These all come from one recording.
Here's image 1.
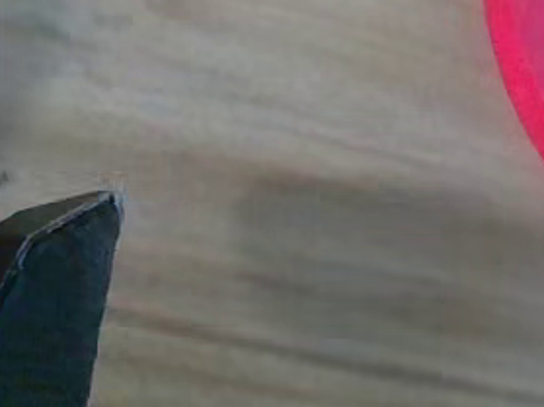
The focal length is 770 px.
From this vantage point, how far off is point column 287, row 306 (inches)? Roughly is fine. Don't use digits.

five inches

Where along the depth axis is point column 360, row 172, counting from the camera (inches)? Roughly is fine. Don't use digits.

five inches

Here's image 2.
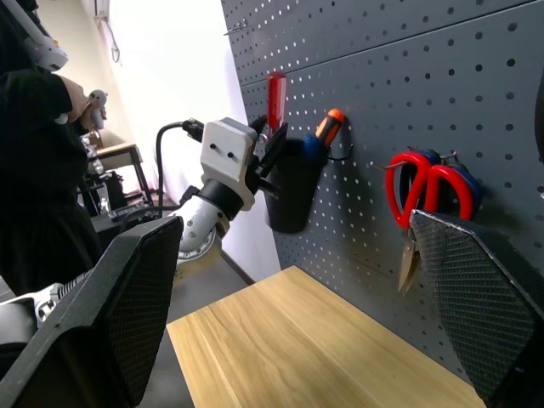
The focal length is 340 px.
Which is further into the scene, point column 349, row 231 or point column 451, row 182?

point column 349, row 231

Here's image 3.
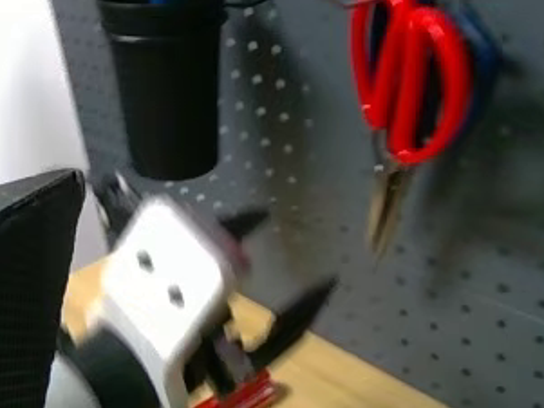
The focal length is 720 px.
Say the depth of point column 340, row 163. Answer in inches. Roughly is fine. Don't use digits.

nineteen inches

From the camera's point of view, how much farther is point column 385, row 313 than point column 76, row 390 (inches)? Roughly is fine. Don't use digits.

nine inches

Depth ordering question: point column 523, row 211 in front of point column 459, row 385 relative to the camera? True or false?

true

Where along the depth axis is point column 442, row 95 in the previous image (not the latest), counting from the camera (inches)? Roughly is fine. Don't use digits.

twelve inches

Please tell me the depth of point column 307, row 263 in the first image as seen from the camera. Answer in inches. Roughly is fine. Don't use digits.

five inches

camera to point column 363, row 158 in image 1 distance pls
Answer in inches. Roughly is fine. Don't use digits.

five inches

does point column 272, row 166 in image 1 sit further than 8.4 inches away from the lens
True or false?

false

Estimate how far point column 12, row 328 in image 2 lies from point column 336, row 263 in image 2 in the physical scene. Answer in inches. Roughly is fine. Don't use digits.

eighteen inches

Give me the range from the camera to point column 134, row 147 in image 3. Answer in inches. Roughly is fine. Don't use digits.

nineteen inches

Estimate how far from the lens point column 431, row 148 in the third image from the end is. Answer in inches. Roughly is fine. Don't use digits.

five inches

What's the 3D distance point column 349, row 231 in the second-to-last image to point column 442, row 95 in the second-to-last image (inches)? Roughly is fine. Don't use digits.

ten inches

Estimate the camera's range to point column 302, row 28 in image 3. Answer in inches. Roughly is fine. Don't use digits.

eighteen inches

